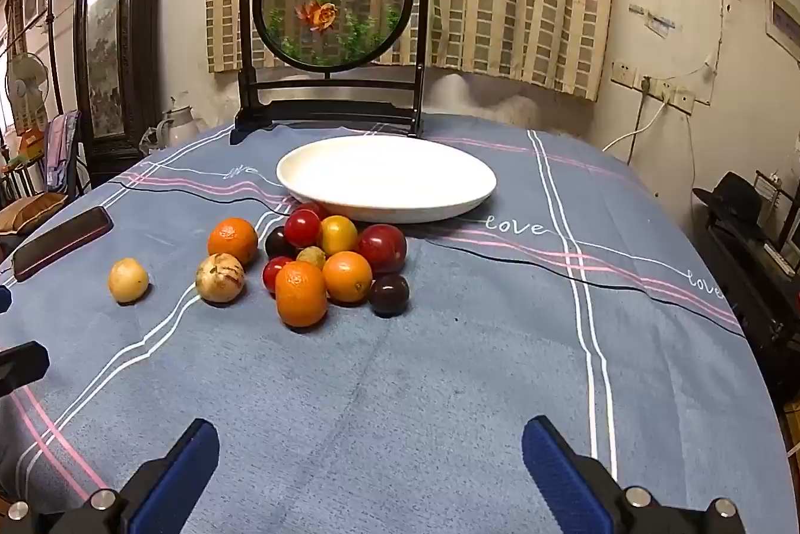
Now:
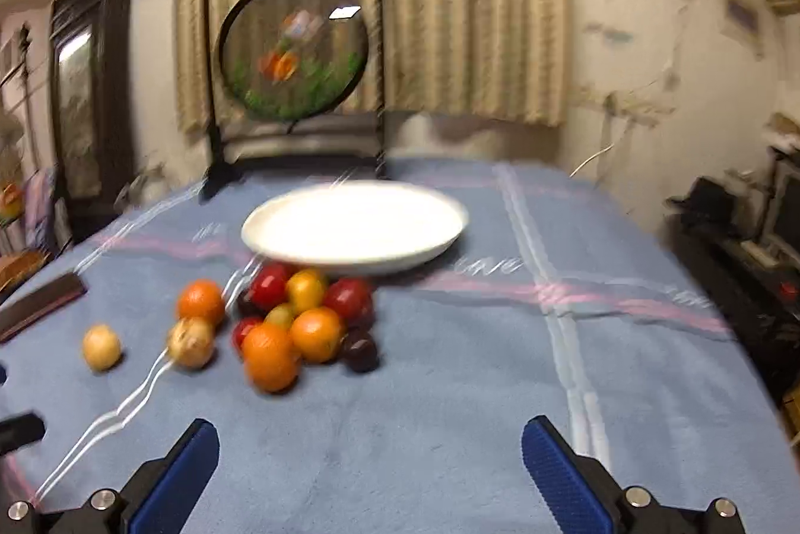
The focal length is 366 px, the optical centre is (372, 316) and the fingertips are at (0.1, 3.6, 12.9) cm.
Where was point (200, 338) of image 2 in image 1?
[231, 273]
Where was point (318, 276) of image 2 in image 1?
[351, 221]
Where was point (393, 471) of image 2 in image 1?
[416, 412]
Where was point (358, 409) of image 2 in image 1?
[385, 350]
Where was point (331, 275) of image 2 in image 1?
[363, 221]
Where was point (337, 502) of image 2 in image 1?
[361, 437]
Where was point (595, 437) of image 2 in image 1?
[609, 404]
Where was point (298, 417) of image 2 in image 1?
[326, 354]
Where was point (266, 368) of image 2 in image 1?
[297, 304]
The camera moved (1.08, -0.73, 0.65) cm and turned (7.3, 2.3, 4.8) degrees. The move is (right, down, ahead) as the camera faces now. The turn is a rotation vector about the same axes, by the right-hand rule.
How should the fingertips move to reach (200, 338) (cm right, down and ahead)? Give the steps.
In image 1: (231, 273)
Lens distortion: too large to triangulate
Depth by eye: about 24.9 cm
Right of the camera: about -12.7 cm
Down from the camera: about 1.6 cm
From the fingertips = (right, down, depth) - fingertips = (-12.7, 1.6, 24.9) - (0.1, 3.6, 12.9) = (-12.8, -2.0, 12.0) cm
Would the fingertips close on that exact spot? no
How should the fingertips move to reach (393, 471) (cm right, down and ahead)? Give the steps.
In image 1: (416, 412)
Lens distortion: small
With the camera's turn undone = (416, 412) rotated by (-7.3, -2.3, -4.8) degrees = (413, 460)
Disparity in x = 413 - 393 = 20 px
Pixels from centre = 413 - 372 = 41 px
Depth = (focal length * move right - pixels from centre * move ahead) / disparity = (366 * 1.08 - 41 * 0.65) / 20 = (395.28 - 26.65) / 20 = 368.63 / 20 = 18.4 cm
Right of the camera: about 1.1 cm
Down from the camera: about 8.3 cm
From the fingertips = (right, down, depth) - fingertips = (1.1, 8.3, 18.4) - (0.1, 3.6, 12.9) = (1.0, 4.7, 5.5) cm
Would the fingertips close on that exact spot? no
